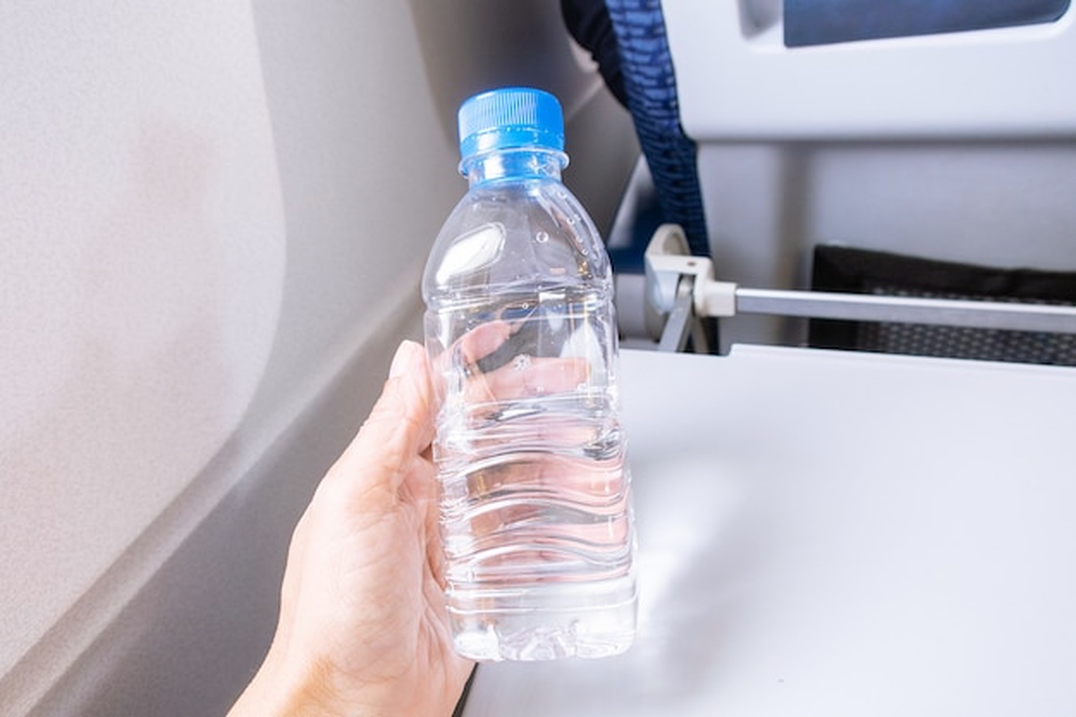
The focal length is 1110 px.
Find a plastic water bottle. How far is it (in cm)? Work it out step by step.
Location: (526, 398)
Opposite edges: (506, 93), (547, 655)
Size in the image = √((547 − 506)² + (655 − 93)²) = 563 px
Real size ≈ 18.8 cm
Depth = focal length × real size / size in the image = 1110 × 18.8 / 563 = 37.1 cm
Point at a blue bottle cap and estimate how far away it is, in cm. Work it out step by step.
Location: (511, 121)
Opposite edges: (459, 126), (562, 117)
Size in the image = √((562 − 459)² + (126 − 117)²) = 103 px
Real size ≈ 2.9 cm
Depth = focal length × real size / size in the image = 1110 × 2.9 / 103 = 31.3 cm
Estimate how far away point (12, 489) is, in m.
0.29
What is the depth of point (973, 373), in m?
0.39
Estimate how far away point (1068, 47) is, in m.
0.39
